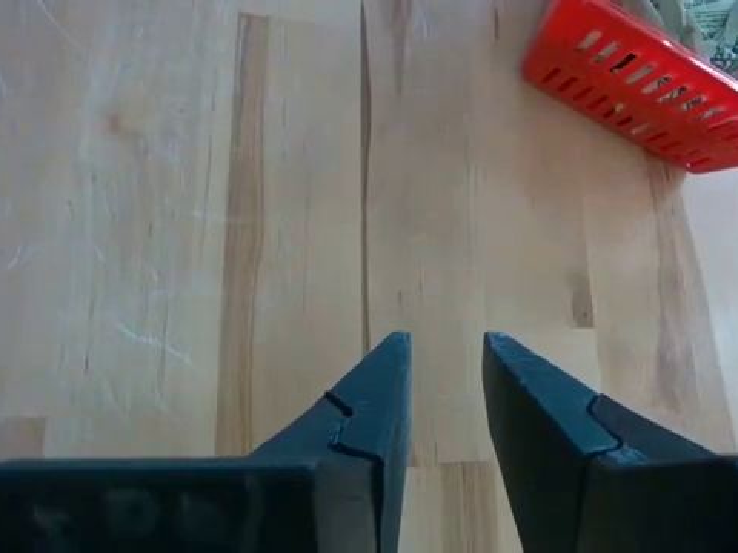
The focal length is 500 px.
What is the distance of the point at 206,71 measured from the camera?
171mm

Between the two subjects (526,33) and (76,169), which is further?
(526,33)

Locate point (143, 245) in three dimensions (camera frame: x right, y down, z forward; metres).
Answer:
(-0.067, -0.009, 0.156)

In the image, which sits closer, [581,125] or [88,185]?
[88,185]

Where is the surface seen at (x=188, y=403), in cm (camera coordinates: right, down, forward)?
(-5.2, 3.7, 14.9)

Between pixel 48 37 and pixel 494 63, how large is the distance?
153mm

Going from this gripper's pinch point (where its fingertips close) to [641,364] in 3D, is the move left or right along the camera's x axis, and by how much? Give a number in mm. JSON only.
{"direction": "right", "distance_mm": 82}

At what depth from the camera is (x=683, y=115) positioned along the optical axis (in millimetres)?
165

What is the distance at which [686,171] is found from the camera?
0.20 m

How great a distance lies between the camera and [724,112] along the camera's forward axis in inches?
6.01

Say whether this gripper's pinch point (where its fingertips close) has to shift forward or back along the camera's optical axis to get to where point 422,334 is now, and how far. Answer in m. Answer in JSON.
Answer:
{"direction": "forward", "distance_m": 0.058}

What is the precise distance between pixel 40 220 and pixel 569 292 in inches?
6.79

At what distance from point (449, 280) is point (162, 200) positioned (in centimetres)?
9.5

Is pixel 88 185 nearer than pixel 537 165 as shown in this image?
Yes

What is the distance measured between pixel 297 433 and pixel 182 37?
6.14 inches

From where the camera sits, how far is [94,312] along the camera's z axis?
0.492 ft

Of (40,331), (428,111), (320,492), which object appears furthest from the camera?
(428,111)

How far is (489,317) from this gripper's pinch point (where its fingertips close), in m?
0.07

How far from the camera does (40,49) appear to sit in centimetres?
16.2

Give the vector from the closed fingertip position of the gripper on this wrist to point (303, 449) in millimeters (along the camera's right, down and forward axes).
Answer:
(-28, 2, -48)

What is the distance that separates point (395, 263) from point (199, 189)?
67 mm

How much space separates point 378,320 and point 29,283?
0.10m

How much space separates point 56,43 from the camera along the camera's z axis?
163 mm

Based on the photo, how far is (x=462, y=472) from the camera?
15.9 centimetres

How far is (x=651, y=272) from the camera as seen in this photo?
18.8cm

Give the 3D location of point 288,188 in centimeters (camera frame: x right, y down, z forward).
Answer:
(-2.6, -2.9, 16.8)

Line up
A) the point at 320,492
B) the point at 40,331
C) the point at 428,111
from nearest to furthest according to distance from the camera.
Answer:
the point at 320,492 < the point at 40,331 < the point at 428,111
